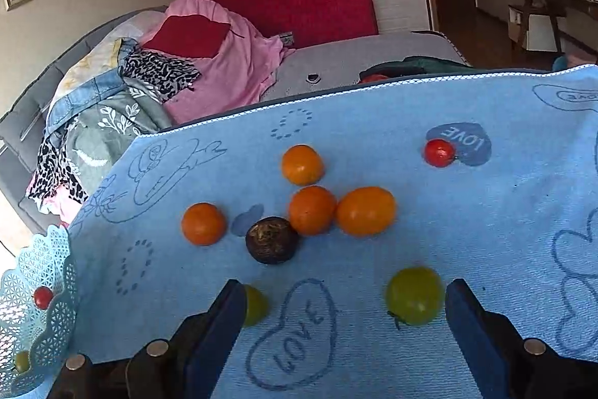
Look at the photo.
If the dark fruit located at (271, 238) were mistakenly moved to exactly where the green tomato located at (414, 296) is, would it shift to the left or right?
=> Right.
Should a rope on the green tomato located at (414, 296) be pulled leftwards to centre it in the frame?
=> Yes.
